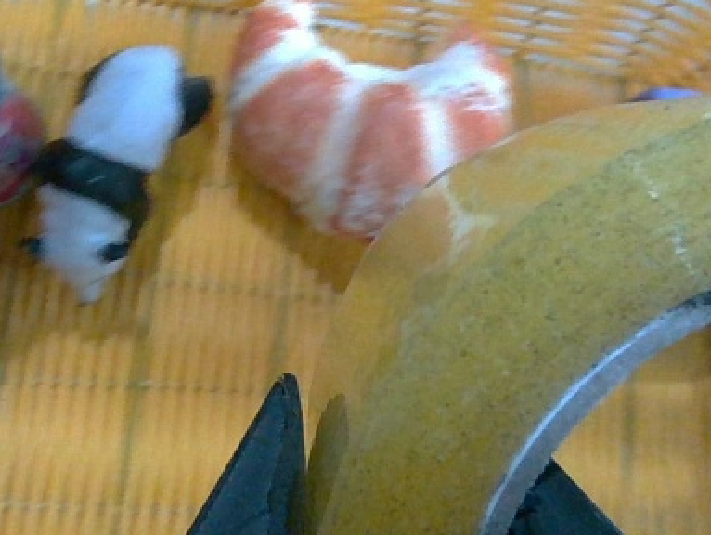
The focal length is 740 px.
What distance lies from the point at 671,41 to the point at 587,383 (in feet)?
0.879

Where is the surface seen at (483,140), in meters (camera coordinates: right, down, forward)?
(0.040, -0.040, 0.236)

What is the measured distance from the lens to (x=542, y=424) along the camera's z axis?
2.69 inches

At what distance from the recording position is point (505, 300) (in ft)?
0.218

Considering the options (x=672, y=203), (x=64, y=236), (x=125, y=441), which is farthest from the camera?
(x=125, y=441)

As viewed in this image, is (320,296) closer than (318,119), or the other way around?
(318,119)

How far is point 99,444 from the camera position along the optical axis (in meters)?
0.231

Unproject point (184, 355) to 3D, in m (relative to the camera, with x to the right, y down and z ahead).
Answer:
(-0.057, 0.029, 0.243)

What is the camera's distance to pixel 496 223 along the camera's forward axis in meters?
0.071

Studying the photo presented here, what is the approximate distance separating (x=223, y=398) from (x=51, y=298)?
6.5 centimetres

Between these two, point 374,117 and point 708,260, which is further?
point 374,117

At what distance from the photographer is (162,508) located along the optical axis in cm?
23.2

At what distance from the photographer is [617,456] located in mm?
275

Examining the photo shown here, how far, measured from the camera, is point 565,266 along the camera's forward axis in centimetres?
6.7

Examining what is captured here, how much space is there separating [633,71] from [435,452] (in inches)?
10.95

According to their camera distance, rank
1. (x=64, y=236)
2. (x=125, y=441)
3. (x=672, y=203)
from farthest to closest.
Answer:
(x=125, y=441)
(x=64, y=236)
(x=672, y=203)

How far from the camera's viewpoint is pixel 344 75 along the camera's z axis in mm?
231

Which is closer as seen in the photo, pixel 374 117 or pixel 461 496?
pixel 461 496

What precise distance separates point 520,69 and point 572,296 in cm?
24.6

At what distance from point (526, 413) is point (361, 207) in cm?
16.0

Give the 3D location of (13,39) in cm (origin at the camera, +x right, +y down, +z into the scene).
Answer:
(-11.7, -7.8, 24.3)

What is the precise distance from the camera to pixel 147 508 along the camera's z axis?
0.231m

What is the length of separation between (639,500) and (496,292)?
240 millimetres
